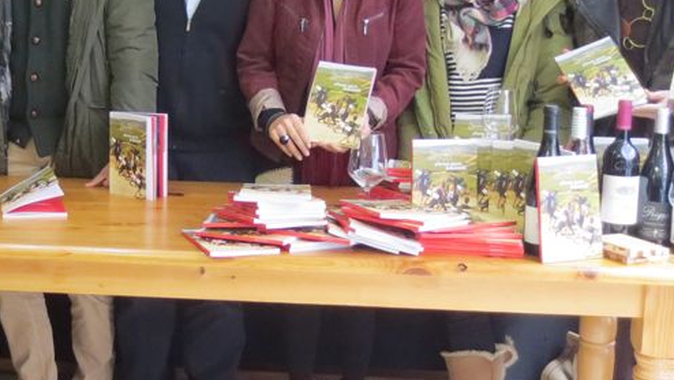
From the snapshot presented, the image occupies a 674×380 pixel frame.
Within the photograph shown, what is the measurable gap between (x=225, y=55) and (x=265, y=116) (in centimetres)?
29

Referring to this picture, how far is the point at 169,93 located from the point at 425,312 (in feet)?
4.11

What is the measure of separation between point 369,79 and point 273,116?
0.39 m

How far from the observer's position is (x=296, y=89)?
3.17m

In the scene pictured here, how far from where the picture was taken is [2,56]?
10.3 ft

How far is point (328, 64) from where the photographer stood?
277 centimetres

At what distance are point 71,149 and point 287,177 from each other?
630 millimetres

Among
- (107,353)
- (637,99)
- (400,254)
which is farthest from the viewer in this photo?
(107,353)

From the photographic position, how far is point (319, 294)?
96.6 inches

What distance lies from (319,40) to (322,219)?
732 millimetres

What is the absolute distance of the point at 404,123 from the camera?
330cm

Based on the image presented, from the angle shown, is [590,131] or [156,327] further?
[156,327]

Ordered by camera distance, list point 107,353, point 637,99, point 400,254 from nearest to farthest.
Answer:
point 400,254 → point 637,99 → point 107,353

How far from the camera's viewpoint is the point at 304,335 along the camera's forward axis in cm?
335

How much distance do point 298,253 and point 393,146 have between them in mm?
953

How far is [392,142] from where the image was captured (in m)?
3.30

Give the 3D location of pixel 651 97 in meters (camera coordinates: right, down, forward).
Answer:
(0.79, -0.24, 2.95)

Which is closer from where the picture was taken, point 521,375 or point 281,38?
point 281,38

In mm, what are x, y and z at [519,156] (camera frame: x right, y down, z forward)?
(387, -74, 2484)

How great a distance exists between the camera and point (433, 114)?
3.26 m

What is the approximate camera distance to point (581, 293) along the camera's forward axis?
96.4 inches

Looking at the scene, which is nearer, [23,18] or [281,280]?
[281,280]

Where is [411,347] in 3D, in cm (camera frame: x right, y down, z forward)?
(25, 54, 395)
